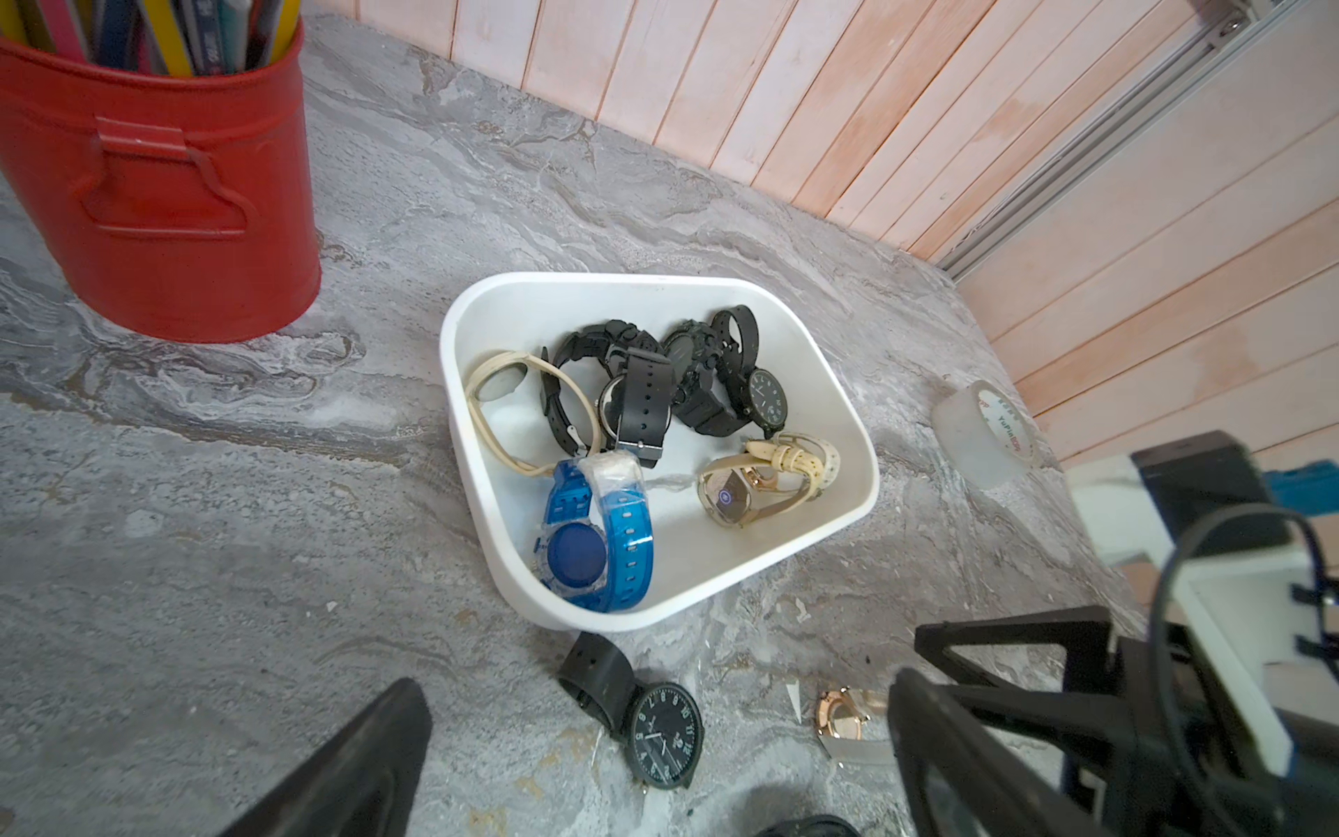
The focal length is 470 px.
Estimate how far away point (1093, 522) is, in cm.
16.3
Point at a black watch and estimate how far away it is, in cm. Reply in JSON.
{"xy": [648, 716], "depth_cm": 21.4}
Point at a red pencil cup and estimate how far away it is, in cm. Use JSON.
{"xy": [155, 169], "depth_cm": 14.7}
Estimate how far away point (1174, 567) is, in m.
0.138
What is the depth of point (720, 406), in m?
0.291
